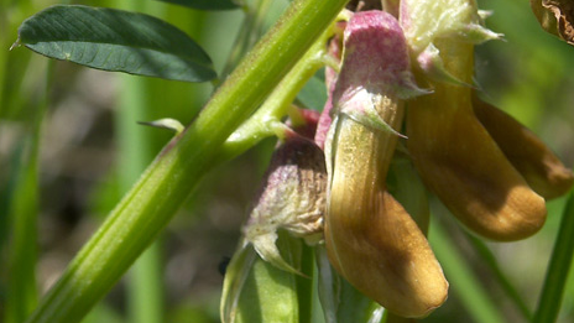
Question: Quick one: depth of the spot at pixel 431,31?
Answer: Approx. 0.123 m.

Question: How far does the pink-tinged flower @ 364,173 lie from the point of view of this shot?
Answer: Approx. 0.120 m.

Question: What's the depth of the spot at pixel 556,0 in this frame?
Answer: Approx. 0.118 m.

